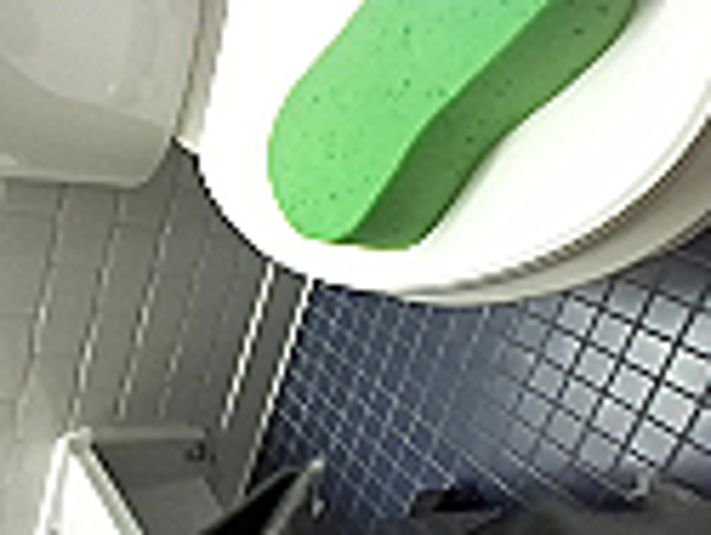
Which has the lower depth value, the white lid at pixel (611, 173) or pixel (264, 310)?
The white lid at pixel (611, 173).
